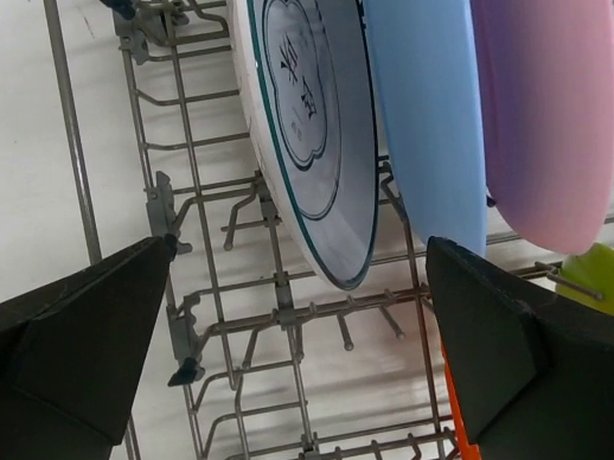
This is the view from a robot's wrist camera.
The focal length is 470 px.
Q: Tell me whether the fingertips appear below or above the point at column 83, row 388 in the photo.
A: In the photo, the fingertips are above the point at column 83, row 388.
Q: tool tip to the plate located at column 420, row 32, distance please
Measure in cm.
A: 7 centimeters.
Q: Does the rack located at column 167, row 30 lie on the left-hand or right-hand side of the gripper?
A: The answer is left.
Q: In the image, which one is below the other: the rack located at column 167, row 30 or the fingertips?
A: The fingertips appear below the rack located at column 167, row 30 in the image.
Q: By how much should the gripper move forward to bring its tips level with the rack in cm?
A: 20 centimeters.
